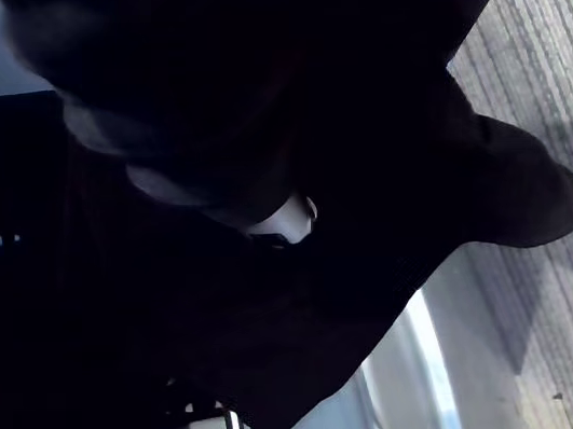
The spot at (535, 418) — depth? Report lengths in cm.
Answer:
38.8cm
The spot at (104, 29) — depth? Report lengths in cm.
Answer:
4.2cm
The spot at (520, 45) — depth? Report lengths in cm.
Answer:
30.1cm
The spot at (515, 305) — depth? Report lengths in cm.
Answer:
36.5cm
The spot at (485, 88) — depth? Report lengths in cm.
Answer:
32.2cm
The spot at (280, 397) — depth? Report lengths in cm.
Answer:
11.2cm
